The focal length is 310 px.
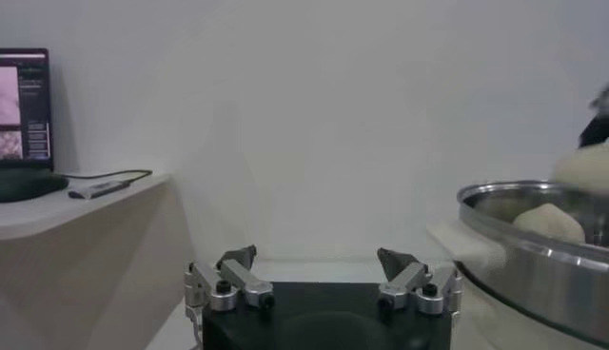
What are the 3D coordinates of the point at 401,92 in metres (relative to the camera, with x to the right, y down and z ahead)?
(0.191, -0.168, 0.625)

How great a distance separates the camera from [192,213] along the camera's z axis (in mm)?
690

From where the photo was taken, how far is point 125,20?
0.630 m

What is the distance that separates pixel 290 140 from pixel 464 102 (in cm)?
35.8

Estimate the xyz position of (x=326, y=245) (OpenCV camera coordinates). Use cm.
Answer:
(4.6, 15.2, 68.6)

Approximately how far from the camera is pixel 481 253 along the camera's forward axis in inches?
11.05

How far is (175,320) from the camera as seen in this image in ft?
1.662

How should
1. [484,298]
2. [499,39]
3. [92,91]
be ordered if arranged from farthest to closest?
[92,91], [499,39], [484,298]

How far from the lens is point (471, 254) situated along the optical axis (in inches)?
11.16

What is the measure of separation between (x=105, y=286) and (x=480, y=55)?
96.4cm

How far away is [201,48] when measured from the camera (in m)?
0.631

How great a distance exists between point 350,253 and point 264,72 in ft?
1.389

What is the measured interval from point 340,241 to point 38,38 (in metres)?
0.765

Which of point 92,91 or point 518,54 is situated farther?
point 92,91

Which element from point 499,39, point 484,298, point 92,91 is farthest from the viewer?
point 92,91

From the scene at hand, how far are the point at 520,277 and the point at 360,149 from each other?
16.38 inches

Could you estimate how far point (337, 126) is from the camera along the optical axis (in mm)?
642

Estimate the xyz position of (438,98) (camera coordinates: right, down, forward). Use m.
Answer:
(0.265, -0.156, 0.623)

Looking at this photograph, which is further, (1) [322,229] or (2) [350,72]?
(1) [322,229]

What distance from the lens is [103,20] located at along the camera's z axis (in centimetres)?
63.3

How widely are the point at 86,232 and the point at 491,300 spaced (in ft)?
2.619

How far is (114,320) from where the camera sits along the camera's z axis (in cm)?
75.0

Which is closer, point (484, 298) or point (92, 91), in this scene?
point (484, 298)
